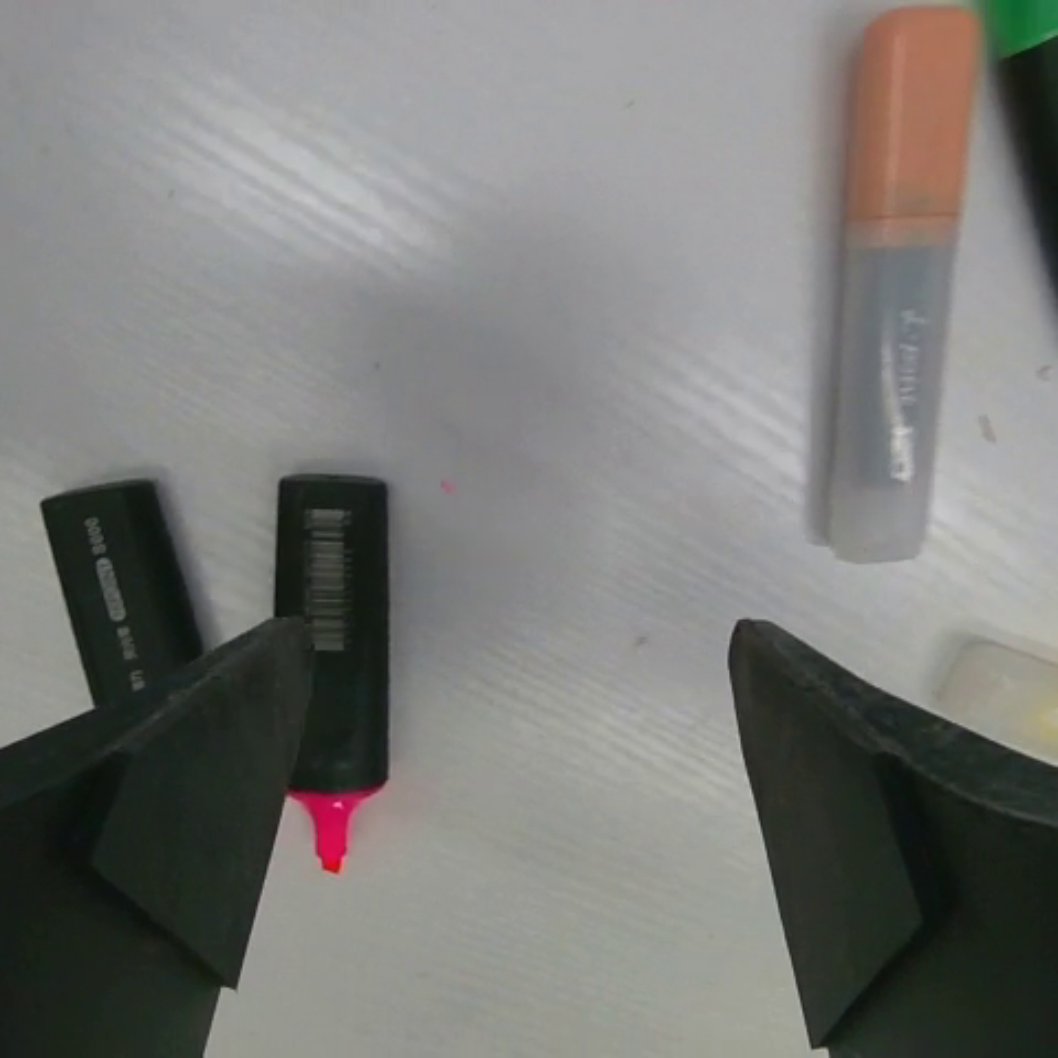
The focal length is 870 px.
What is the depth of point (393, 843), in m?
0.223
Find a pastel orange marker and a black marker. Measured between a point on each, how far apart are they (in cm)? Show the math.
Pastel orange marker: at (922, 54), depth ≈ 17.1 cm
Black marker: at (333, 519), depth ≈ 18.8 cm
Gap in the image plane ≈ 15.3 cm
Depth gap = 18.8 - 17.1 = 1.7 cm
Distance = sqrt(gap in the image plane^2 + depth gap^2) = sqrt(15.3^2 + 1.7^2) = 15.4 cm
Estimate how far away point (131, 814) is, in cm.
8.8
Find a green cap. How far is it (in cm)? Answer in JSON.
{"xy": [1023, 31], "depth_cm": 17.7}
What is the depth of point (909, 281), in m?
0.183
